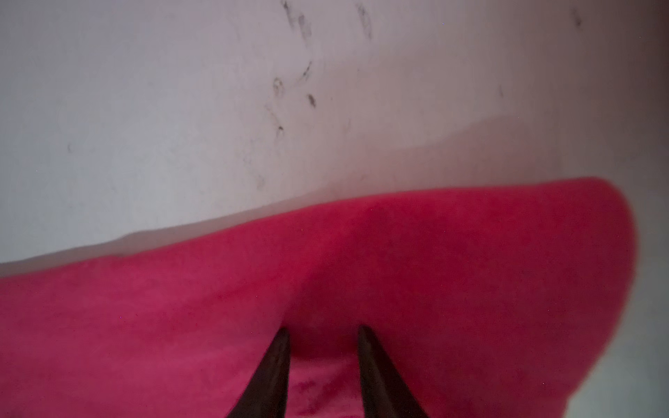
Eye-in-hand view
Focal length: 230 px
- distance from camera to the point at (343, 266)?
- That's 3.7 inches.
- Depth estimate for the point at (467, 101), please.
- Looks like 3.5 inches.
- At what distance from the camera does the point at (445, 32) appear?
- Around 3.5 inches.
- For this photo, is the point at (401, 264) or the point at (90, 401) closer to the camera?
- That would be the point at (401, 264).
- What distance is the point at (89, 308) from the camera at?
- The camera is 4.2 inches from the point at (89, 308).
